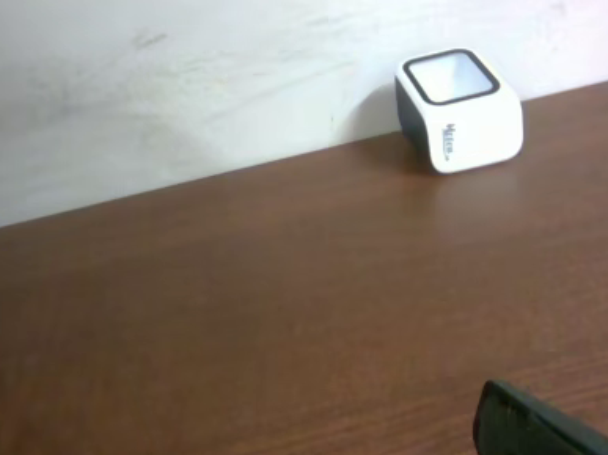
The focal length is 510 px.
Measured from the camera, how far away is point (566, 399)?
29.1 cm

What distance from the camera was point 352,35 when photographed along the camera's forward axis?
1.915 feet

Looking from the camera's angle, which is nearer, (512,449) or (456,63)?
(512,449)

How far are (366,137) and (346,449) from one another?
17.22 inches

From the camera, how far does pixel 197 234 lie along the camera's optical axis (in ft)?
1.665

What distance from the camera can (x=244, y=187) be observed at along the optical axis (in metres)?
0.584

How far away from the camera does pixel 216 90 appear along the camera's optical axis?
58.3 cm

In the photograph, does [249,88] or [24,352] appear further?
[249,88]

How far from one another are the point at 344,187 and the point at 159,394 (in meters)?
0.297

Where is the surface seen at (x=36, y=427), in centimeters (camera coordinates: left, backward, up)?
(17.7, -31.5, -13.4)

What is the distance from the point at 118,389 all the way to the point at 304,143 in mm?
389

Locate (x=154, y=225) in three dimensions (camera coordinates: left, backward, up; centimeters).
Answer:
(16.3, -54.0, 0.3)

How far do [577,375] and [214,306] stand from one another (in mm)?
243

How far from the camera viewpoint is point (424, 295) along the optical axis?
14.91 inches

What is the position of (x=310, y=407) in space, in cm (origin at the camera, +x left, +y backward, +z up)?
(-0.3, -30.6, -10.7)

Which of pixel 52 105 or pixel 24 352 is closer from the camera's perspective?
pixel 24 352

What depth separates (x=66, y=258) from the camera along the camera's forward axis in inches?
20.02

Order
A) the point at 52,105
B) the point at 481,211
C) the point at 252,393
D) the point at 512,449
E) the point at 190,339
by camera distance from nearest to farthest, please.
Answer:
the point at 512,449
the point at 252,393
the point at 190,339
the point at 481,211
the point at 52,105

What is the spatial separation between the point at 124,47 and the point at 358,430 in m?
0.461

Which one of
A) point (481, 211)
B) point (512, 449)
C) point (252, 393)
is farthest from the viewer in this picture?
point (481, 211)

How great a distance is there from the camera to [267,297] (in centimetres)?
40.2

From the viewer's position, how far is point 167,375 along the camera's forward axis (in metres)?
0.342

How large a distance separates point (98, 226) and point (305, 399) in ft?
1.176
